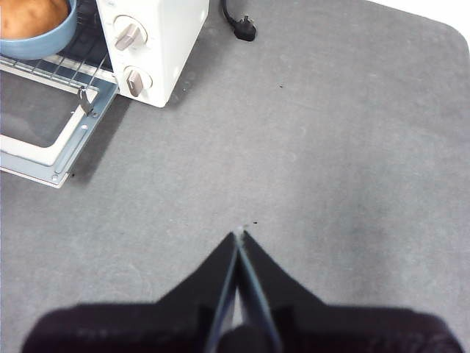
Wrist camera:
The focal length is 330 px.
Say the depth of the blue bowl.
36.7 cm

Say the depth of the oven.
37.7 cm

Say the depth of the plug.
58.3 cm

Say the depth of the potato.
35.4 cm

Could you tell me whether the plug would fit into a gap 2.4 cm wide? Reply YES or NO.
NO

